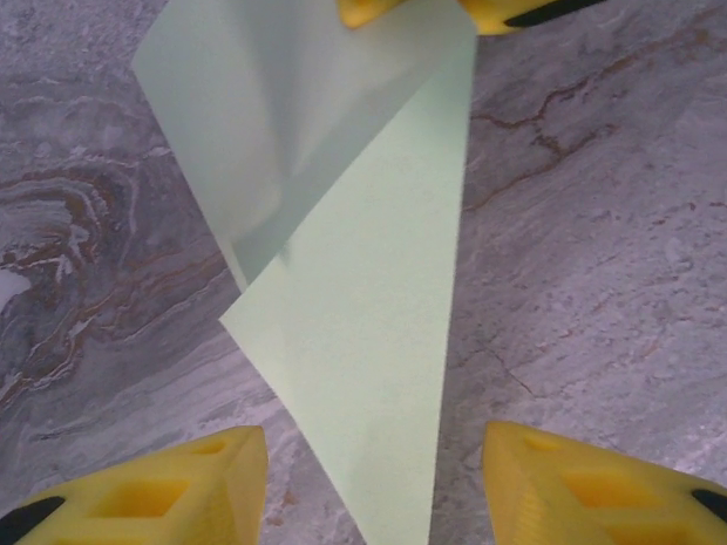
the surface at x=312, y=511 distance from the surface at x=196, y=45 = 6 inches
the surface at x=702, y=403 camera range = 5 inches
depth to the surface at x=196, y=45 = 6 inches
the surface at x=530, y=419 camera range = 5 inches
